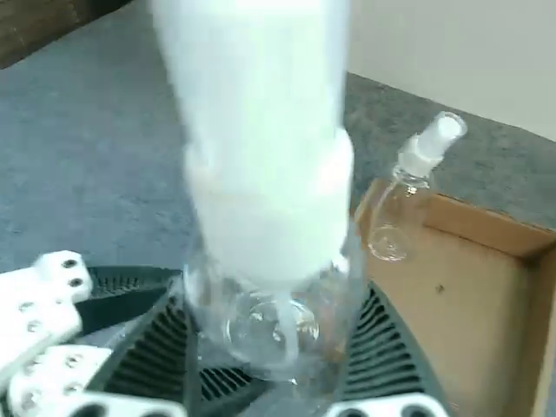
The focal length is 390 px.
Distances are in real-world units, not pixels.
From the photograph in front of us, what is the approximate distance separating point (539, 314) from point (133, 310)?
0.268 metres

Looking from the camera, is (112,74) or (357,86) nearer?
(357,86)

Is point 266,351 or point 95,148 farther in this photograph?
point 95,148

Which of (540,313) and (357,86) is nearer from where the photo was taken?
(540,313)

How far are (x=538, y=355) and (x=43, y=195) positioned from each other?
0.441 metres

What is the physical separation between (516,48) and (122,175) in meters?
0.403

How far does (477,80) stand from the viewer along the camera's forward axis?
0.414 m

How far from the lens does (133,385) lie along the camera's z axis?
79 millimetres

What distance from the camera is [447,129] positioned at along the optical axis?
22.5 cm

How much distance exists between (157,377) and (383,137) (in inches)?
14.49

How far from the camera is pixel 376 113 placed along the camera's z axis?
1.421ft

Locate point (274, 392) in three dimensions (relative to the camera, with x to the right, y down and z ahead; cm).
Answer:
(-1.0, 12.8, 27.5)

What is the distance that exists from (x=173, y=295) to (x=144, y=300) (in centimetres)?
8.8

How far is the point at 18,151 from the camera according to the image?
0.430 meters

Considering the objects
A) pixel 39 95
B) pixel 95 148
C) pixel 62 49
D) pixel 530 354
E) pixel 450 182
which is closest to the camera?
pixel 530 354

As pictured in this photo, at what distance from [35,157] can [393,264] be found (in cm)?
38.7

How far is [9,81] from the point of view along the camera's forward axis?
0.508 m

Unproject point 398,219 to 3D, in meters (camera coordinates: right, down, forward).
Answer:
(0.094, 0.009, 0.333)

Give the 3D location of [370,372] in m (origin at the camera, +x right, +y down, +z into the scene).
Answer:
(0.019, 0.037, 0.088)

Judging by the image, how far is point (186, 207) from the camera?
1.225 ft

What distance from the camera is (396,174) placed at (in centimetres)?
27.8

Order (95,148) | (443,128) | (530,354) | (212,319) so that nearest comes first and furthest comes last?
(212,319), (443,128), (530,354), (95,148)

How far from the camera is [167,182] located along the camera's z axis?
1.287ft
